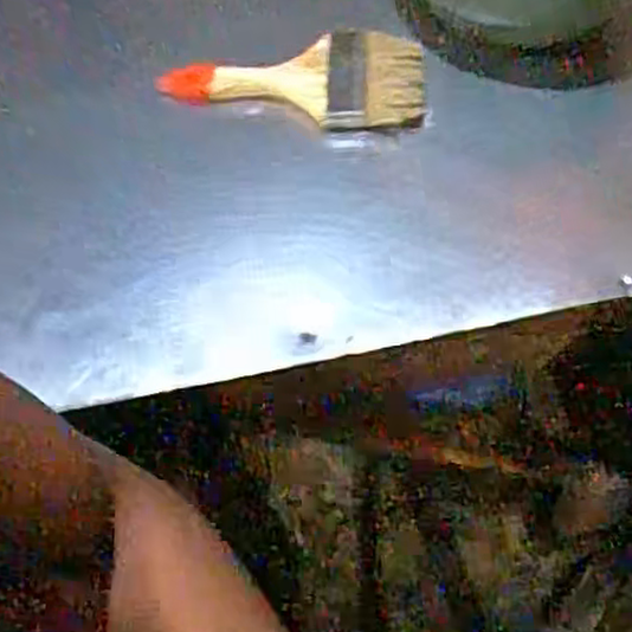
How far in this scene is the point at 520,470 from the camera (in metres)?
0.48

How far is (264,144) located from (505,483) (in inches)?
14.21

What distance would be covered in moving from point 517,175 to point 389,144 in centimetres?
11.1

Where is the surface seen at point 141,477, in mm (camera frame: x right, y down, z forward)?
(-88, 82, 438)

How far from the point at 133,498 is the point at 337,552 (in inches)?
4.41

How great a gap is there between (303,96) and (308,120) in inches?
0.79

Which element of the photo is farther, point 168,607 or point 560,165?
point 560,165

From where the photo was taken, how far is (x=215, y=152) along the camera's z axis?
717 millimetres

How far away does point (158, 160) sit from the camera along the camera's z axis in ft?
2.37

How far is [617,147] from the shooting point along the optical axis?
0.70 metres

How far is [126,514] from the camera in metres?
0.43

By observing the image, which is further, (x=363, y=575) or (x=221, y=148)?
(x=221, y=148)

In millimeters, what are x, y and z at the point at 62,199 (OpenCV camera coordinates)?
(-221, -101, 750)

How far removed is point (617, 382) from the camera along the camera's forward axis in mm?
500

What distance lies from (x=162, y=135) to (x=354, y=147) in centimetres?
16.3

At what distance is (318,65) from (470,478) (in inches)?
15.12

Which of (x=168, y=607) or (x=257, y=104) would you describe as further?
(x=257, y=104)

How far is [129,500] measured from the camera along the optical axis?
1.404ft

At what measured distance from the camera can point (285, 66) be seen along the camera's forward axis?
71.2 centimetres

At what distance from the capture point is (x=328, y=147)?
70.3cm

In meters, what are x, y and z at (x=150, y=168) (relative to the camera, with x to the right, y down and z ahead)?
(-0.138, -0.124, 0.722)
